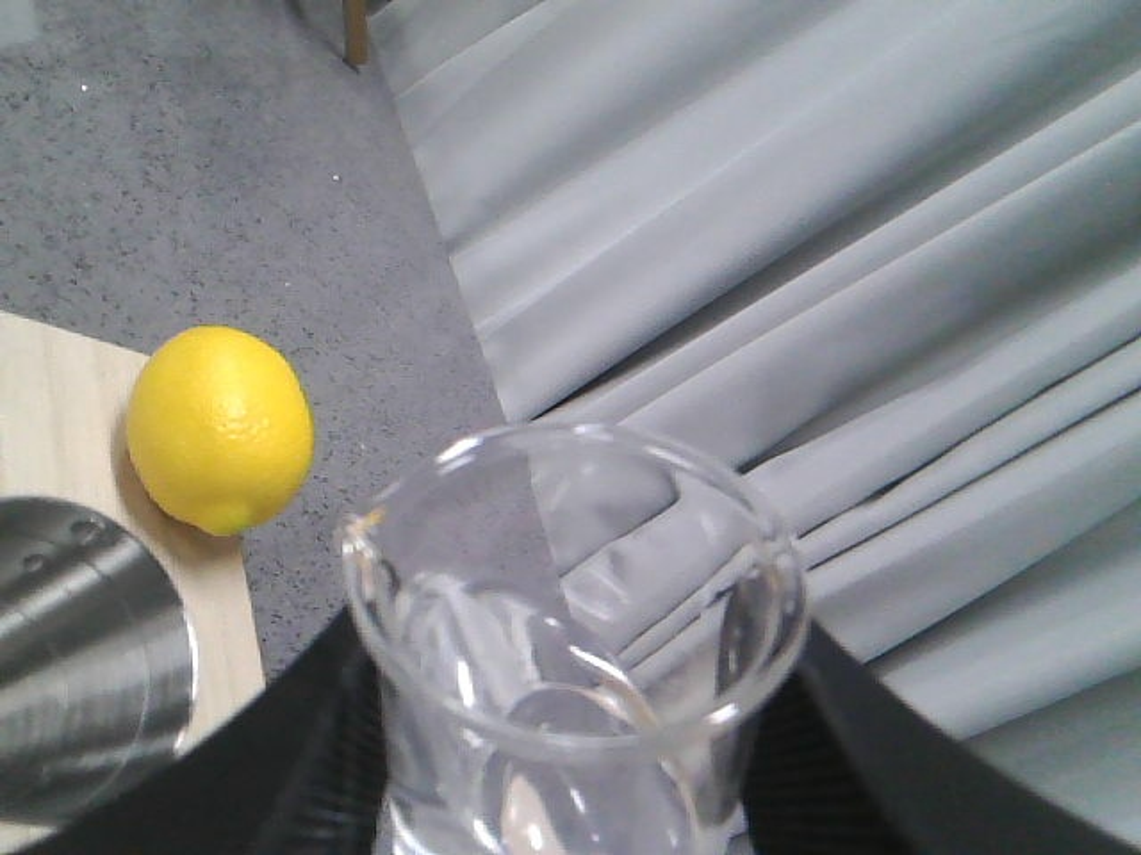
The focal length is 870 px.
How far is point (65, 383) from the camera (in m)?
0.33
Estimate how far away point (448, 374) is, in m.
0.66
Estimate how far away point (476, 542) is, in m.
0.11
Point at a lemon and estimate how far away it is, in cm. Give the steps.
Pixel: (220, 419)
Edges: (176, 337), (262, 521)
Apparent size = √((262 − 176)² + (521 − 337)²) = 203 px
Physical size ≈ 7.8 cm
Distance = focal length × physical size / apparent size = 870 × 7.8 / 203 = 33.4 cm
